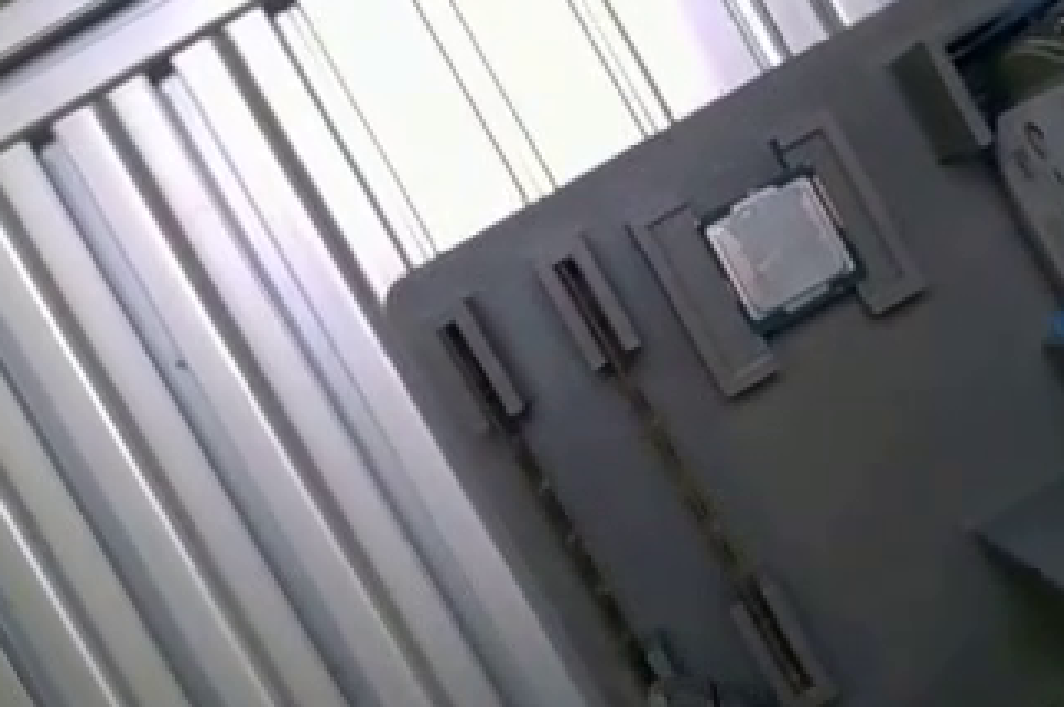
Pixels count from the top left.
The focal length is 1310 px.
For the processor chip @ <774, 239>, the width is 3 cm.
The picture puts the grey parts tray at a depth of 37 cm.
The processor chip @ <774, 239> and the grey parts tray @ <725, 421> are 5 cm apart.
